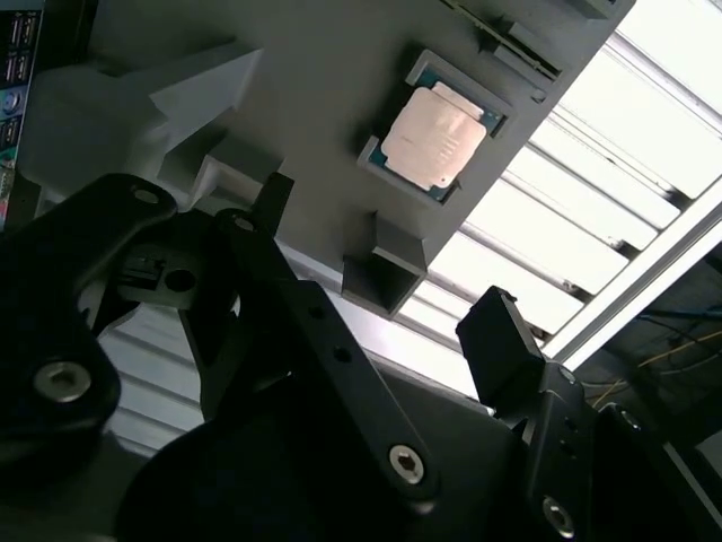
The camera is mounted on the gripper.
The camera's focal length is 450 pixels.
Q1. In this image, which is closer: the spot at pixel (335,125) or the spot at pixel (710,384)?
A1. Going with the spot at pixel (335,125).

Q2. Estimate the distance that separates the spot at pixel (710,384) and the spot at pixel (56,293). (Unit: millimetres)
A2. Looks like 1824 mm.

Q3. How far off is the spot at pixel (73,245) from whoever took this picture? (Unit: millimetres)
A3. 75 mm.

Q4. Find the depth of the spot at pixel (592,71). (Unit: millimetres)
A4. Looks like 227 mm.

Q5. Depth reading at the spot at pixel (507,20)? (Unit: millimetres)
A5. It's about 209 mm away.

